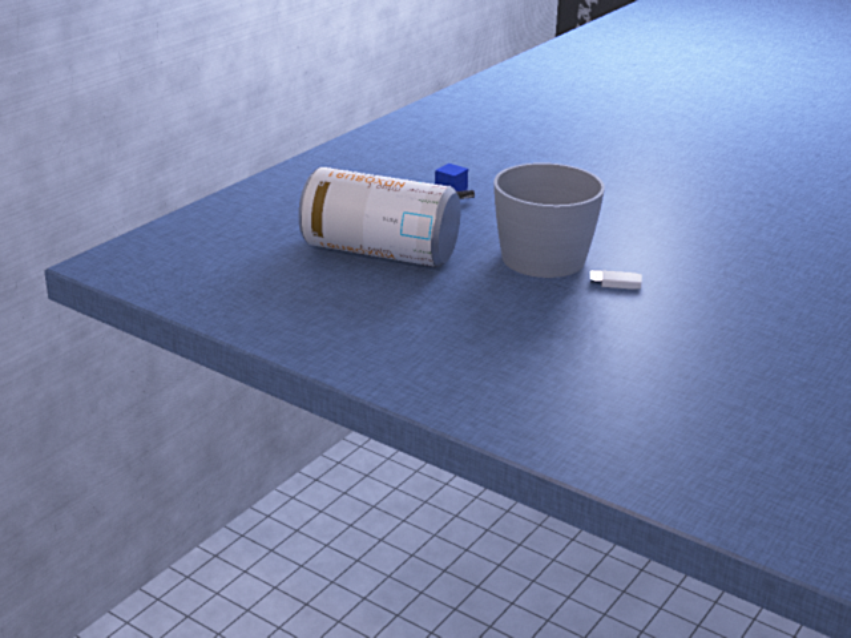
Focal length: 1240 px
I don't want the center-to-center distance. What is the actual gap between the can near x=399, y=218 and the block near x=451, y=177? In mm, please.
approx. 98 mm
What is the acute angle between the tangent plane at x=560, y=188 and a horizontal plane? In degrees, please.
approx. 83 deg
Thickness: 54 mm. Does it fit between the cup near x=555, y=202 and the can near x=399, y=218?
no
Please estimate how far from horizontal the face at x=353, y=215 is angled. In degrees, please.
approx. 69 deg
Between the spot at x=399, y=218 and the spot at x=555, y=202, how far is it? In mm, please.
approx. 149 mm
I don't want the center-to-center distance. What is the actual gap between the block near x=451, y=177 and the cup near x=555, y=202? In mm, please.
approx. 102 mm
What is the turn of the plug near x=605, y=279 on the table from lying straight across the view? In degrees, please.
approx. 8 deg
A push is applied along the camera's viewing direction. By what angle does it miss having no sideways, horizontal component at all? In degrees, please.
approx. 61 deg
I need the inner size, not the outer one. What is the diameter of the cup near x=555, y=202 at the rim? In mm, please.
approx. 85 mm
